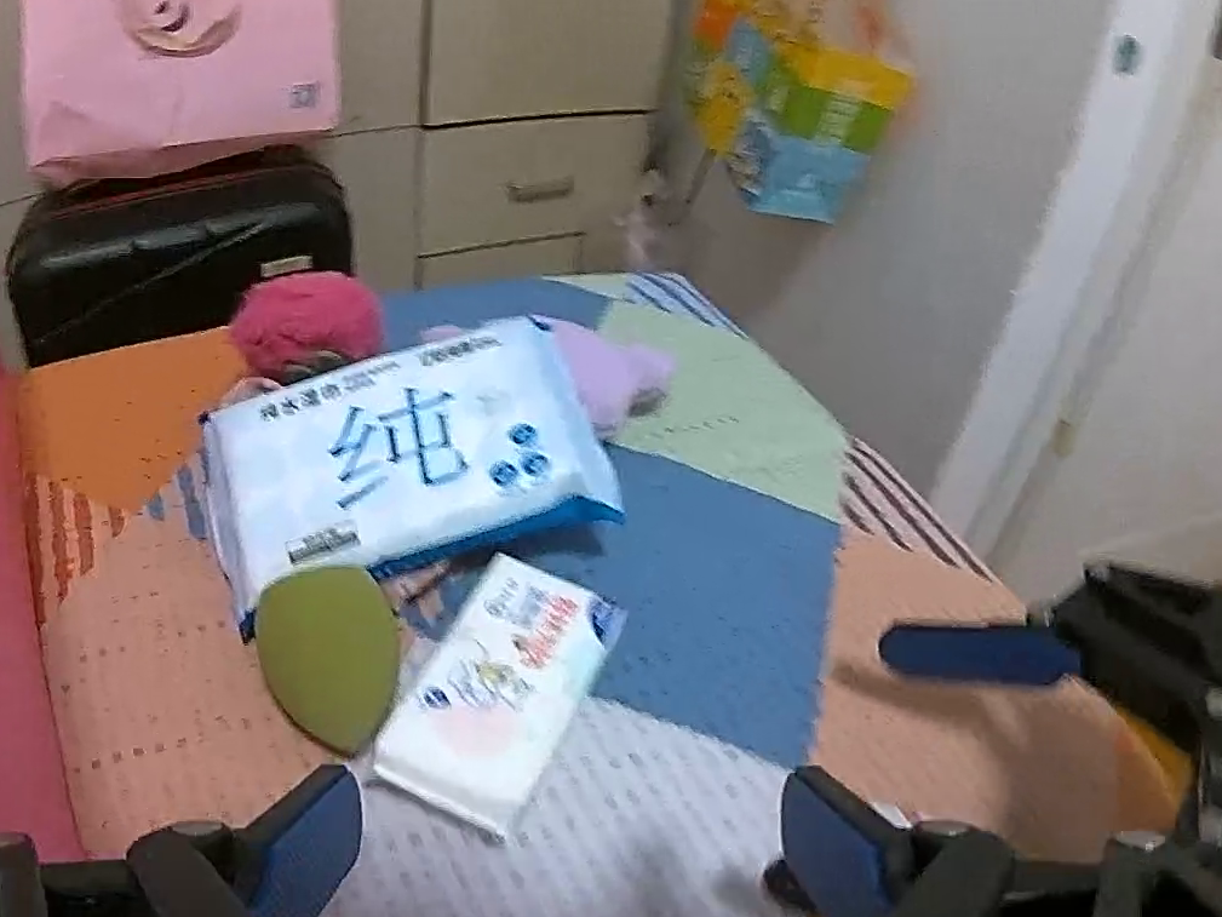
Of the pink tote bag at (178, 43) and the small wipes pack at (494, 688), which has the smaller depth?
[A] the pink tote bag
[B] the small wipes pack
B
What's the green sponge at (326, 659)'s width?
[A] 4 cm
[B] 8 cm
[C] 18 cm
A
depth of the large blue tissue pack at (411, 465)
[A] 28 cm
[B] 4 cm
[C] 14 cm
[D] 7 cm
A
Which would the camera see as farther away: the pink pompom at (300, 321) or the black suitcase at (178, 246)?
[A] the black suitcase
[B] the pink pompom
A
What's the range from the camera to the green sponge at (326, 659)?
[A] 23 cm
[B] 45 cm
A
